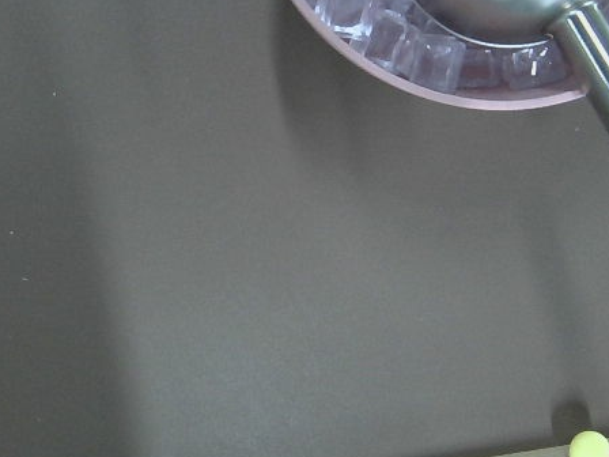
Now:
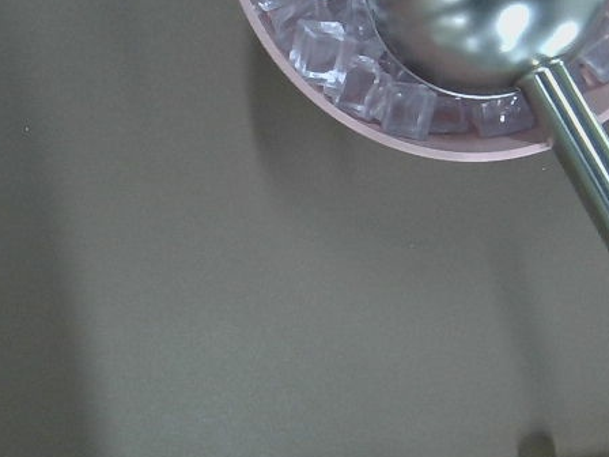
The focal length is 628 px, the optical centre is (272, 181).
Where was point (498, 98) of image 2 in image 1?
[529, 47]
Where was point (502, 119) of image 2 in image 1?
[533, 71]
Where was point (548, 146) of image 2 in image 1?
[582, 93]
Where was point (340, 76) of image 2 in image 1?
[366, 30]
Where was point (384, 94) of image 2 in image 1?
[411, 47]
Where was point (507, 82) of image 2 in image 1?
[539, 28]
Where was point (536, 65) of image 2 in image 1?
[568, 9]
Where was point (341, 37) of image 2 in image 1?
out of view
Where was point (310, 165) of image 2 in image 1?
[336, 127]
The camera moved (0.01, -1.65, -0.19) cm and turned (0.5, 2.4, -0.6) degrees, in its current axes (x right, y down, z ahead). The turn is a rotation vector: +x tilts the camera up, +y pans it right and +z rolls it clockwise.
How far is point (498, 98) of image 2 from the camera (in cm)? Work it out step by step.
Same point in image 1: (529, 47)
Lens distortion: small
With the camera's turn undone = (529, 47) rotated by (-0.5, -2.4, 0.6) degrees = (500, 57)
Shift in y = 57 − 98 = -41 px
Pixels from centre = 57 − 181 = -124 px
Depth = (focal length × move down − pixels from centre × move ahead) ÷ shift = (628 × (-1.65) − (-124) × (-0.19)) ÷ (-41) = (-1036.2 − 23.56) ÷ (-41) = -1059.76 ÷ (-41) = 25.8 cm
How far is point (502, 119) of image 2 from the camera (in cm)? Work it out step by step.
Same point in image 1: (533, 71)
Lens distortion: small
With the camera's turn undone = (533, 71) rotated by (-0.5, -2.4, 0.6) degrees = (503, 81)
Shift in y = 81 − 119 = -38 px
Pixels from centre = 81 − 181 = -100 px
Depth = (focal length × move down − pixels from centre × move ahead) ÷ shift = (628 × (-1.65) − (-100) × (-0.19)) ÷ (-38) = (-1036.2 − 19) ÷ (-38) = -1055.2 ÷ (-38) = 27.8 cm
